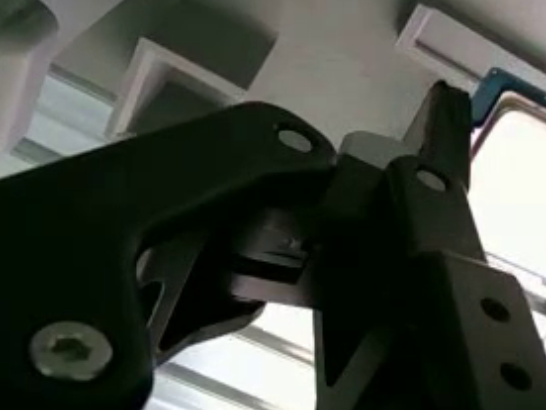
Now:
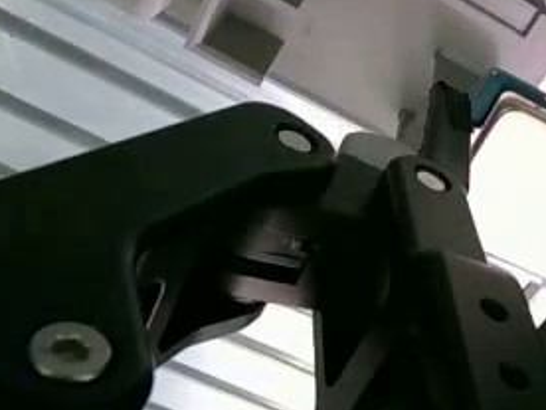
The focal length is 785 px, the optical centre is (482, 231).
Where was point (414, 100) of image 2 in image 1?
hidden
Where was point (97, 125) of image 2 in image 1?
hidden
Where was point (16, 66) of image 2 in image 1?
out of view
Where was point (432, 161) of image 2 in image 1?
on the gripper
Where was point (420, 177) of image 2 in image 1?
on the gripper
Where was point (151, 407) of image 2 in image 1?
out of view
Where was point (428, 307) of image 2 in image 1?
on the gripper
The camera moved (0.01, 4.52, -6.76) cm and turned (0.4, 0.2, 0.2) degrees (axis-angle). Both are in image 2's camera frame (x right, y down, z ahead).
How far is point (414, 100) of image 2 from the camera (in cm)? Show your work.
Match in image 1: hidden, so can't triangulate
Estimated depth ≈ 36.2 cm
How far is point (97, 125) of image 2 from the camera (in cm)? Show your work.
Match in image 1: hidden, so can't triangulate
Estimated depth ≈ 37.6 cm
